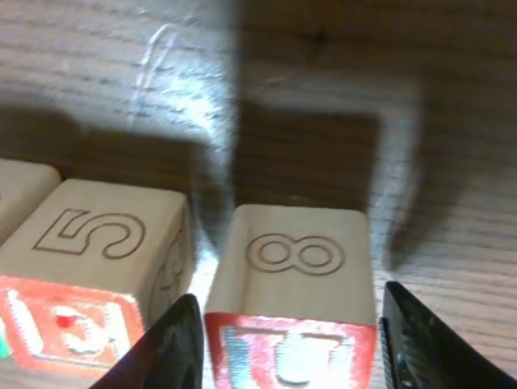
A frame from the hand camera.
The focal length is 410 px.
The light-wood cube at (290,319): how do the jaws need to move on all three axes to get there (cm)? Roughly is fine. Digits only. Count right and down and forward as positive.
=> (+0, -2, -2)
